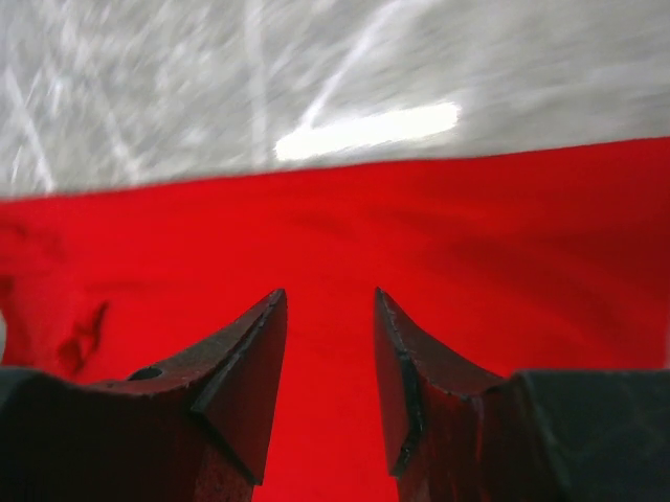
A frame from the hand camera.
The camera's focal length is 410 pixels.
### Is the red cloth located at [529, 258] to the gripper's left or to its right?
right

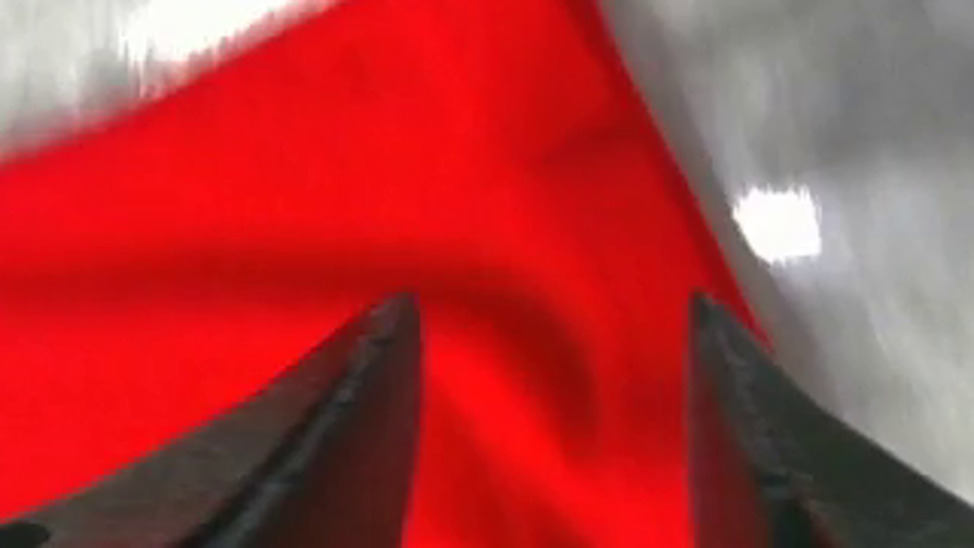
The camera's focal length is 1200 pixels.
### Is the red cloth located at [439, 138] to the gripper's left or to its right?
left

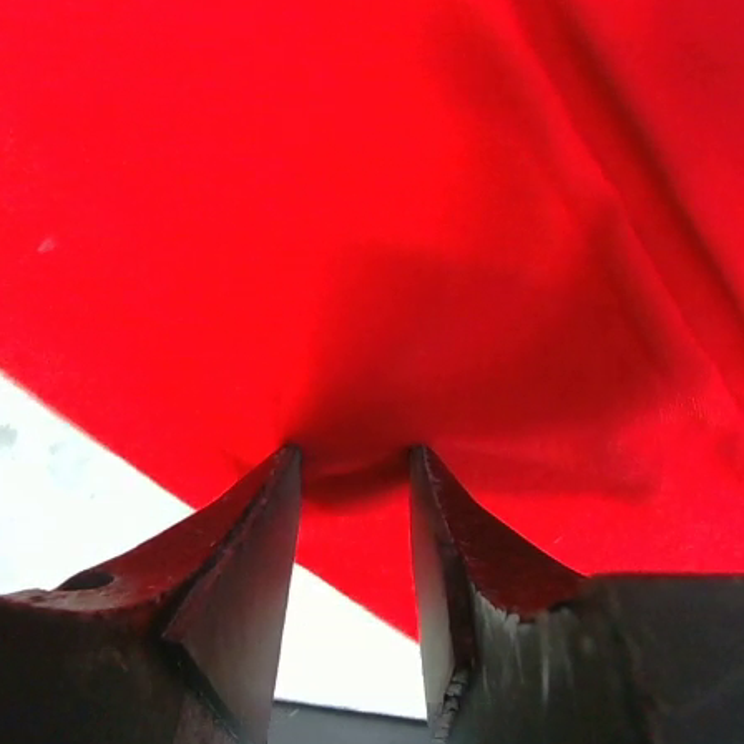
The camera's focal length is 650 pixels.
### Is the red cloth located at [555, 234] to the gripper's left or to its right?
right

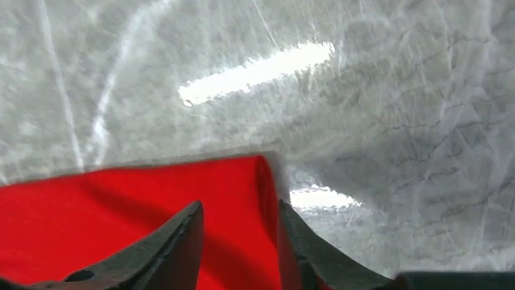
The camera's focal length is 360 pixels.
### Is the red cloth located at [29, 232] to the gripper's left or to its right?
left

